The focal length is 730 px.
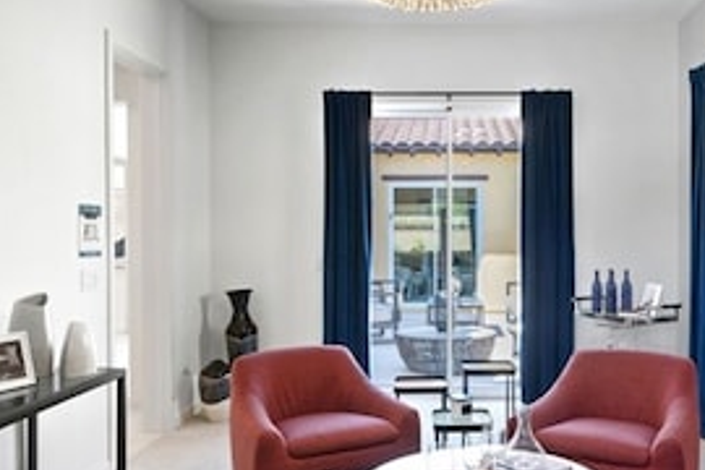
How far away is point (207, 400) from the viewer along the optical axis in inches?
217

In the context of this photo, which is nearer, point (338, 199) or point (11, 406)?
point (11, 406)

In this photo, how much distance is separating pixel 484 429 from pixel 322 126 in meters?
2.98

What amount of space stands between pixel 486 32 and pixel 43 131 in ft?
11.1

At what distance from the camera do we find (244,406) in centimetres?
355

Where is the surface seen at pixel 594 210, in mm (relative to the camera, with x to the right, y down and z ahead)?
(1922, -195, 5545)

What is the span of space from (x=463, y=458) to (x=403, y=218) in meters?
3.28

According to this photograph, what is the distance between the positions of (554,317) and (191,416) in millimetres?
2819

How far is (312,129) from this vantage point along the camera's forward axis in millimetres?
5865

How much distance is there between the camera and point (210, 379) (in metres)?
5.52

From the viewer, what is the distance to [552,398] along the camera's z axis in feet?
12.0

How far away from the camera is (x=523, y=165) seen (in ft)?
18.2

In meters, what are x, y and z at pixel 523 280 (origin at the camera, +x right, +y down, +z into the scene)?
(1.35, 0.36, 5.54)

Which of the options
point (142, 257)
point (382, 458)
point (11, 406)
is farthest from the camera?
point (142, 257)

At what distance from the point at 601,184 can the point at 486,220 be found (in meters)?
0.96

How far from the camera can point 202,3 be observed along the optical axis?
18.2ft

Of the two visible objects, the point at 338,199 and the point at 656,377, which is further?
the point at 338,199

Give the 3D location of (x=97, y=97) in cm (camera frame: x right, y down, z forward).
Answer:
(-137, -76, 430)

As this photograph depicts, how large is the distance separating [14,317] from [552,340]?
366cm

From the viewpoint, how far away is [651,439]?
320cm

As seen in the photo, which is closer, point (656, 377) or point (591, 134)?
point (656, 377)

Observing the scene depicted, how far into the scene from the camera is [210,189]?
594 centimetres

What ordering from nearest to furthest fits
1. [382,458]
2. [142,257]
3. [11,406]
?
[11,406], [382,458], [142,257]
